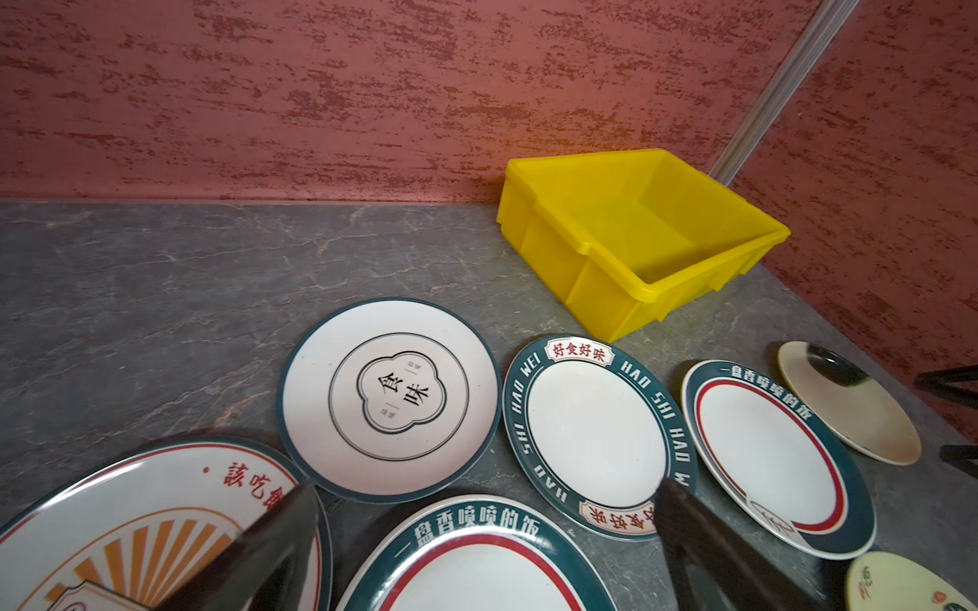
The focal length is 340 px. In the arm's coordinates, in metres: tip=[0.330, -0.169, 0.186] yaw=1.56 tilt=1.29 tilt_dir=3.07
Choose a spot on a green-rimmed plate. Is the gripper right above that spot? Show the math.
Green-rimmed plate: at (477, 560)
Where the gripper would land: (420, 610)
Offset right in the picture ≈ 0.035 m
Offset up in the picture ≈ 0.024 m
Picture right, in the arm's axes = (cos(yaw), sin(yaw)) = (cos(1.56), sin(1.56)) = (0.011, 1.000)
Picture up, in the arm's axes = (-sin(yaw), cos(yaw)) = (-1.000, 0.011)
Move = offset right · picture right + offset up · picture up = 0.035 · (0.011, 1.000) + 0.024 · (-1.000, 0.011) = (-0.024, 0.035) m
Target = tip + move = (0.330, -0.169) + (-0.024, 0.035) = (0.306, -0.134) m
Distance to move = √((-0.024)² + 0.035²) = 0.042 m
Lined up (within 0.02 m)? 0.042 ≥ 0.02, so no
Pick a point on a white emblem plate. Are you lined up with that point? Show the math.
White emblem plate: at (388, 396)
Where the gripper would land: (420, 610)
Offset right in the picture ≈ -0.043 m
Offset up in the picture ≈ 0.131 m
Picture right, in the arm's axes = (cos(yaw), sin(yaw)) = (cos(1.56), sin(1.56)) = (0.011, 1.000)
Picture up, in the arm's axes = (-sin(yaw), cos(yaw)) = (-1.000, 0.011)
Move = offset right · picture right + offset up · picture up = -0.043 · (0.011, 1.000) + 0.131 · (-1.000, 0.011) = (-0.131, -0.042) m
Target = tip + move = (0.330, -0.169) + (-0.131, -0.042) = (0.199, -0.211) m
Distance to move = √((-0.131)² + (-0.042)²) = 0.138 m
Lined up (within 0.02 m)? 0.138 ≥ 0.02, so no
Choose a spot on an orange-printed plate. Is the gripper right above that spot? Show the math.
Orange-printed plate: at (133, 528)
Where the gripper would land: (420, 610)
Offset right in the picture ≈ -0.174 m
Offset up in the picture ≈ 0.032 m
Picture right, in the arm's axes = (cos(yaw), sin(yaw)) = (cos(1.56), sin(1.56)) = (0.011, 1.000)
Picture up, in the arm's axes = (-sin(yaw), cos(yaw)) = (-1.000, 0.011)
Move = offset right · picture right + offset up · picture up = -0.174 · (0.011, 1.000) + 0.032 · (-1.000, 0.011) = (-0.034, -0.174) m
Target = tip + move = (0.330, -0.169) + (-0.034, -0.174) = (0.296, -0.343) m
Distance to move = √((-0.034)² + (-0.174)²) = 0.177 m
Lined up (within 0.02 m)? 0.177 ≥ 0.02, so no
